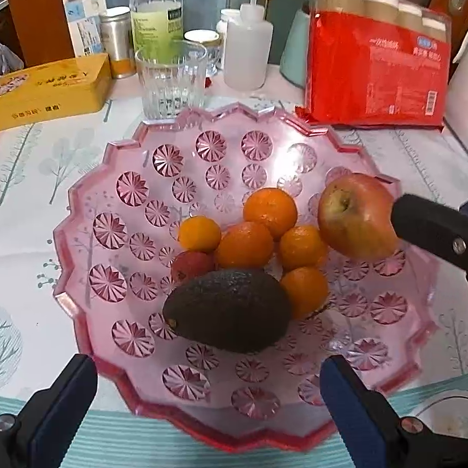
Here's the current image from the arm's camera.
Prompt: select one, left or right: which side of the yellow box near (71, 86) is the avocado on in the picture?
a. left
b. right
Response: b. right

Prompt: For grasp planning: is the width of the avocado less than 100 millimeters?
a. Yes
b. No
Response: a. Yes

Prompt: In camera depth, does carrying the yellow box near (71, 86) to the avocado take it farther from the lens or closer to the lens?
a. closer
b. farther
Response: a. closer

